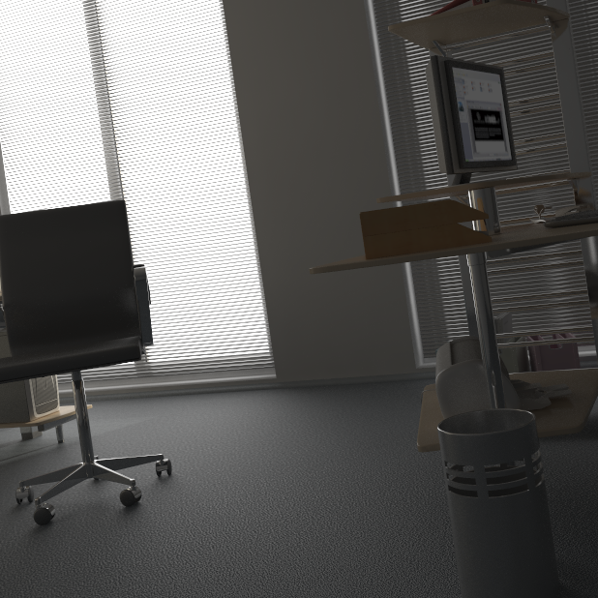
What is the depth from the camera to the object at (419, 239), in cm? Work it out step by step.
Edges: (364, 249), (485, 233)
Physical size across the line of sight ≈ 31.3 cm
Apparent size = sqrt((485 - 364)^2 + (249 - 233)^2) = 122 px
Focal length ≈ 860 px
Depth = focal length * physical size / apparent size = 860 * 31.3 / 122 = 220.6 cm
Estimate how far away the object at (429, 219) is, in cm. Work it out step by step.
Edges: (361, 227), (483, 212)
Physical size across the line of sight ≈ 31.5 cm
Apparent size = sqrt((483 - 361)^2 + (227 - 212)^2) = 123 px
Depth = focal length * physical size / apparent size = 860 * 31.5 / 123 = 220.2 cm
